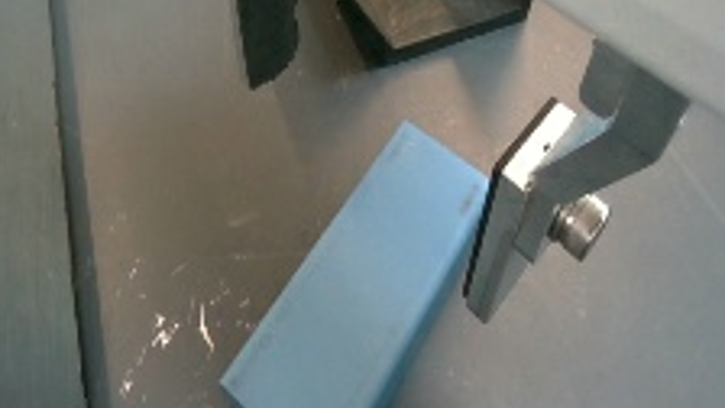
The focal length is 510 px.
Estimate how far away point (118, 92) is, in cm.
23.1
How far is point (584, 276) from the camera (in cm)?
19.5
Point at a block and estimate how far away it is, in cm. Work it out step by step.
Position in the image: (322, 370)
Edges: (294, 278), (416, 346)
Size in the image = sqrt((416 - 294)**2 + (346 - 278)**2) = 140 px
True size ~ 4.1 cm
Depth = focal length * true size / size in the image = 510 * 4.1 / 140 = 14.9 cm
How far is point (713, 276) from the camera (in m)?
0.196
